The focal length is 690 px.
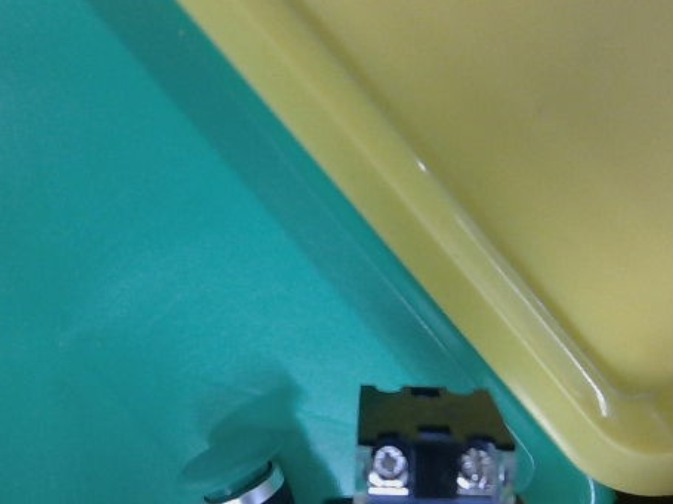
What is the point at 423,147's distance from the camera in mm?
235

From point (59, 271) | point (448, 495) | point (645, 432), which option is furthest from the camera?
point (59, 271)

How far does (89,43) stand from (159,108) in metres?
0.033

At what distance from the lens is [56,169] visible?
0.253 m

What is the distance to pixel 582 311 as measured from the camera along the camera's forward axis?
0.765 feet

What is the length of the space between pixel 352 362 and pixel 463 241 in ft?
0.204

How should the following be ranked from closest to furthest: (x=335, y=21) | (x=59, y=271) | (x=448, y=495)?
(x=448, y=495)
(x=335, y=21)
(x=59, y=271)

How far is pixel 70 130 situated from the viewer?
0.822ft

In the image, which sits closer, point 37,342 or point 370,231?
point 370,231

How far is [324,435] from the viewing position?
24.8 centimetres

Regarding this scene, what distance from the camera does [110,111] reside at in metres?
0.248

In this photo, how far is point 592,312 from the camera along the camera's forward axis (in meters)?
0.233

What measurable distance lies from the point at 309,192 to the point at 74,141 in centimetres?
8.6

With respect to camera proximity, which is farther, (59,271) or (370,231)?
(59,271)

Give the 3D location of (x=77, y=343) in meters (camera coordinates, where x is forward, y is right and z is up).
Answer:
(0.258, -0.096, -0.034)

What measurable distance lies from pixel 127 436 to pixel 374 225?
5.04 inches

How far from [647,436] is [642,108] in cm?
10.7

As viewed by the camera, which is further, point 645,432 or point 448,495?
point 645,432

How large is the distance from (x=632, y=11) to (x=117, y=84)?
175mm

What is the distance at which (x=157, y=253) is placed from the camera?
251mm

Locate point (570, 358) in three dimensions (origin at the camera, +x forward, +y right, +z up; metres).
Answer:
(0.224, 0.078, -0.035)

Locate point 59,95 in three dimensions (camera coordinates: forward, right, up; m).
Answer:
(0.250, -0.097, 0.055)

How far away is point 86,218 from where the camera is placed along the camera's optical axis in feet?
0.830
